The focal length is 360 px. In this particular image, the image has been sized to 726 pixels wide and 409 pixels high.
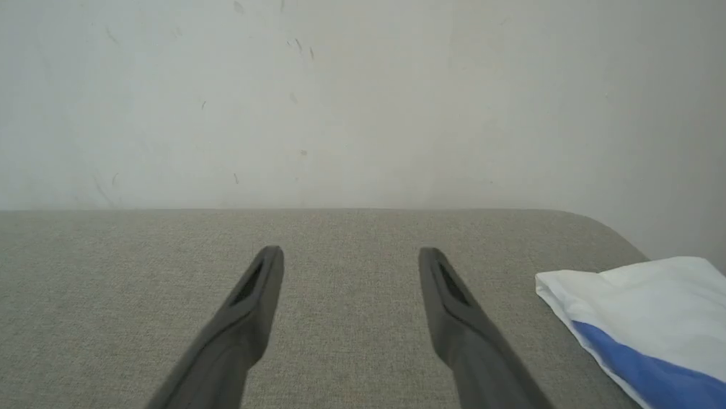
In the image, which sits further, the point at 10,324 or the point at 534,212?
the point at 534,212

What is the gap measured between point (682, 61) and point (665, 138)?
0.383 feet

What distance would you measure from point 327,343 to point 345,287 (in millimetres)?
66

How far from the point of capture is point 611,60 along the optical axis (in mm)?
516

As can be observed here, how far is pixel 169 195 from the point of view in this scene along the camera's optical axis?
0.636m

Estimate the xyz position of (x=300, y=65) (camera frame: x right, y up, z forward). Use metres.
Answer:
(-0.092, 0.206, 0.527)

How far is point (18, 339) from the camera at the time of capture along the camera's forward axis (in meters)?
0.262

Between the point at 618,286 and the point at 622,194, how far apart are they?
393 millimetres

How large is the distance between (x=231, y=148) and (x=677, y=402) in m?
0.599

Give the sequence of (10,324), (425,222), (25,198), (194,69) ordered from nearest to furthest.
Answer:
(10,324) → (425,222) → (194,69) → (25,198)

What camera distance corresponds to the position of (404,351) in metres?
0.264

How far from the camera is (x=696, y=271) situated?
0.311 m

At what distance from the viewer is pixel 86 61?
1.725 ft

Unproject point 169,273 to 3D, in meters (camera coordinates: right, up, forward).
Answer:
(-0.188, -0.067, 0.337)

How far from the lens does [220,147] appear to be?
59.0cm

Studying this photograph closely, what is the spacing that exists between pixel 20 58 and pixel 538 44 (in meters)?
0.787

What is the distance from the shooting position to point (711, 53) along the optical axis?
0.505 meters

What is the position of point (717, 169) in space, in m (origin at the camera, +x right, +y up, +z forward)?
(0.594, 0.058, 0.588)

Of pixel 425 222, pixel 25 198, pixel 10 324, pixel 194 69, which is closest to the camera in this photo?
pixel 10 324

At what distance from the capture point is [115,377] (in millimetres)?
237

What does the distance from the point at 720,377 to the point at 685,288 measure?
92 mm

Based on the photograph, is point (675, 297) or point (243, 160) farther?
point (243, 160)
